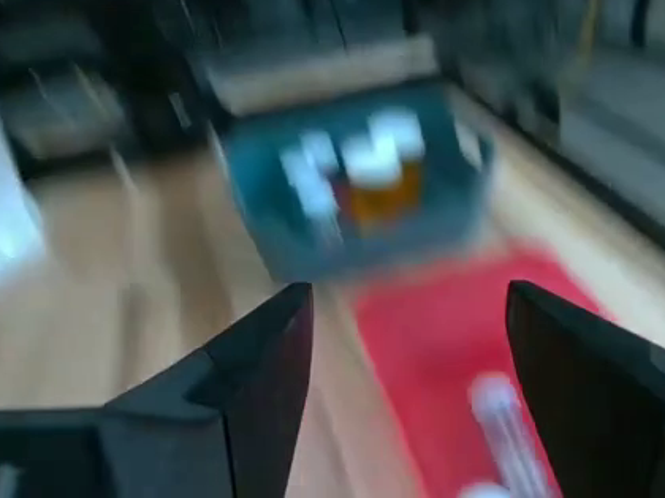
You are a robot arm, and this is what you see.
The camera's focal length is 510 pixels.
Measured at the fingertips, my distance to the bottle seen at (374, 168) is 305 millimetres.
The remaining forward travel before the fingers are even with the dark teal bin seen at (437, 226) is 274 millimetres.
The sideways correction needed to align the end effector with the dark teal bin is 41 millimetres right.
